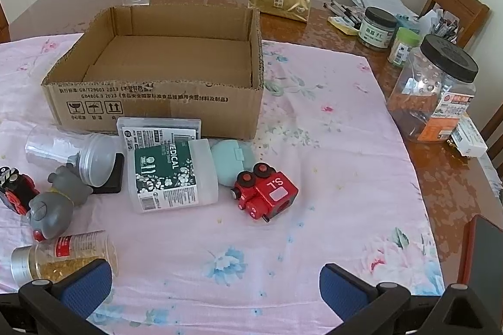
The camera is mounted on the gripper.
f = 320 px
Quick check: width of the red toy truck located at <264, 192>? -> 5.5 cm.
how far is it the red toy truck located at <264, 192> to the grey toy located at <50, 215> -> 20.2 cm.
farther from camera: the grey toy located at <50, 215> or the cardboard box located at <144, 60>? -> The cardboard box.
Please tell me the depth of the red toy truck located at <264, 192> as seen from the camera. -> 31.2 cm.
